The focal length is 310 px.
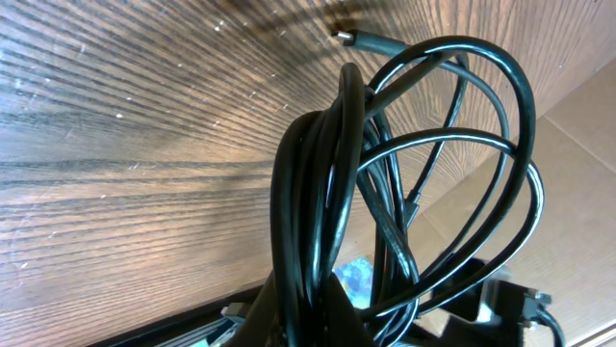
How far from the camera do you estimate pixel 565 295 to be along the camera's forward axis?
71.3 centimetres

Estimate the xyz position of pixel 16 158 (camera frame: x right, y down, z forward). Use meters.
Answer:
(-0.085, -0.004, 0.090)

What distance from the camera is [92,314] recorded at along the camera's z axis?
0.195 m

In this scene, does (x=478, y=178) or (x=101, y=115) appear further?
(x=478, y=178)

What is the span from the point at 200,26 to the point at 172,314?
0.906 ft

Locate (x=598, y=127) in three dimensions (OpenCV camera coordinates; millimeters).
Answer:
(669, -107, 717)

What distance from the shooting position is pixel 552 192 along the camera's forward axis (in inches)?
29.37

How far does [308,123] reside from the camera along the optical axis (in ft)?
0.302

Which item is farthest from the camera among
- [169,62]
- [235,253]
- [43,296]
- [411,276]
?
[235,253]

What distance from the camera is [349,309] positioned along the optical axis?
0.222 feet

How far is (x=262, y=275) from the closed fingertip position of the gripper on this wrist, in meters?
0.289

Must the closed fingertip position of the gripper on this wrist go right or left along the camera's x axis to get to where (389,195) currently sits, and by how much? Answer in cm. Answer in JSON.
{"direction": "right", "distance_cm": 3.1}

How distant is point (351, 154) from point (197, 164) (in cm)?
8.7

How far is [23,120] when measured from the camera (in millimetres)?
83

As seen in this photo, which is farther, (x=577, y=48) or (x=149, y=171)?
(x=577, y=48)

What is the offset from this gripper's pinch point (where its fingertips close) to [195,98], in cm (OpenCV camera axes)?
(-3.9, -6.0, 1.6)

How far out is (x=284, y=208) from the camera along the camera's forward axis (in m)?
0.078

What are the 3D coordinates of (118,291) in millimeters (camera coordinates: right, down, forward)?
(-117, 72, 191)

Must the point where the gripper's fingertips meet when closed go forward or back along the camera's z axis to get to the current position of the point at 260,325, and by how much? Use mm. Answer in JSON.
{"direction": "back", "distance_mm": 34}

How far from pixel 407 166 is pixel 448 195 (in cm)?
55.4

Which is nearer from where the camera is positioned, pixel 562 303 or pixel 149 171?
pixel 149 171

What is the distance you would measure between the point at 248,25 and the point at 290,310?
86 mm

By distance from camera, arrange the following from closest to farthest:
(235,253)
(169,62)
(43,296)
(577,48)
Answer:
1. (169,62)
2. (43,296)
3. (235,253)
4. (577,48)

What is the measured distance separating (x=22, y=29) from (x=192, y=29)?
0.126ft

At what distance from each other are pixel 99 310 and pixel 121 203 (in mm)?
112

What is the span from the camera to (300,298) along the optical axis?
0.249 feet

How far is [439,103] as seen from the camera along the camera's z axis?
26.3cm
